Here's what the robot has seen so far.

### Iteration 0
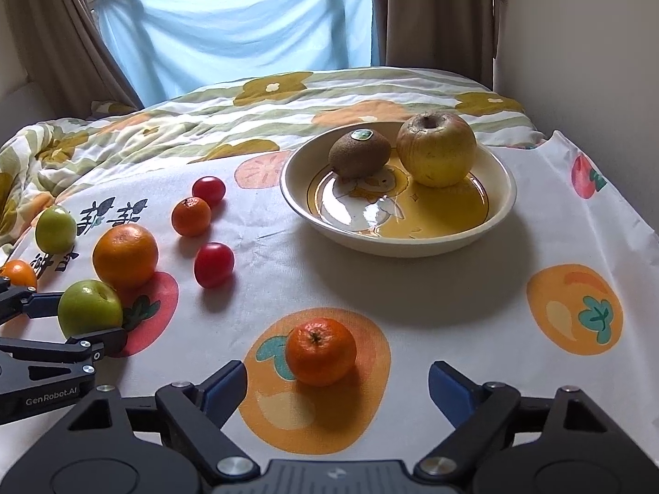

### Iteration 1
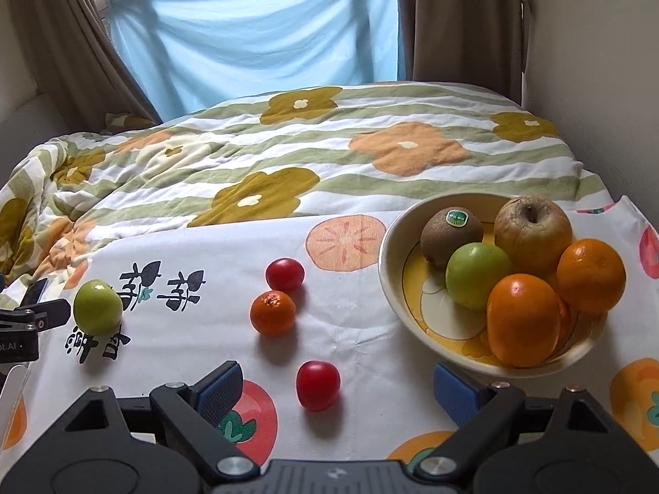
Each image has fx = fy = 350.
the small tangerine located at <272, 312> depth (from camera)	25.9 cm
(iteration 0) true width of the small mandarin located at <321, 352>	3.9 cm
